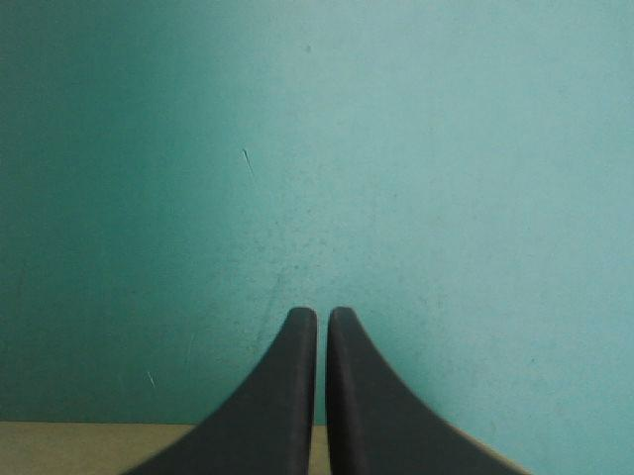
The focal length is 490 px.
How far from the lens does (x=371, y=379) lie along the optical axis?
8.6 cm

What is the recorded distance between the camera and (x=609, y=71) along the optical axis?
12.45 inches

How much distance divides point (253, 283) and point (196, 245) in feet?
0.149

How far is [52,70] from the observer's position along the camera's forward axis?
359 millimetres

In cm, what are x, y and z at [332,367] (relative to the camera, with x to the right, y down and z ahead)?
(0.3, 3.1, 10.0)

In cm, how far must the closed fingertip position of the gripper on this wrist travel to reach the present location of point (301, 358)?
3.1

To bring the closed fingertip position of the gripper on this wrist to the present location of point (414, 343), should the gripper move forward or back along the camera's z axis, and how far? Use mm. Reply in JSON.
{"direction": "forward", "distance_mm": 170}

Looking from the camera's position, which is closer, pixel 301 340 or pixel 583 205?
pixel 301 340

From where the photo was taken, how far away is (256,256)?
0.314 meters

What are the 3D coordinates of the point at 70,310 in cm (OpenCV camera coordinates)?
(-15.7, 6.2, 31.7)

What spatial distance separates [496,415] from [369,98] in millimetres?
209

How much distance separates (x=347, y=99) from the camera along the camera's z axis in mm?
332

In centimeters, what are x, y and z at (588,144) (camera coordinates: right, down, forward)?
(17.0, -4.3, 30.7)

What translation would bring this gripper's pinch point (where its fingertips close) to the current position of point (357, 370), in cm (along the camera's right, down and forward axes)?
(0.6, -0.4, -3.4)

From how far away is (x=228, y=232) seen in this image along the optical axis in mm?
319

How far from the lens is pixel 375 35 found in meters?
0.340

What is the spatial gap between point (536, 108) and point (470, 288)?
0.408ft

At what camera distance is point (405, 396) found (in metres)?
0.081

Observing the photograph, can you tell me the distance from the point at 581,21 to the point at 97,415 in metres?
0.397

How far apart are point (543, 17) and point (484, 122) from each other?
0.277 ft

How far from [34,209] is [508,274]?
0.312 m

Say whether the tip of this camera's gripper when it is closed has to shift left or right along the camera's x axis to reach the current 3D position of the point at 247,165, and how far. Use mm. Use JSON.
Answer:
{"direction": "left", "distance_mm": 47}

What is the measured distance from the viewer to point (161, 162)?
0.334 m

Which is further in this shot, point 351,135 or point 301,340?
point 351,135
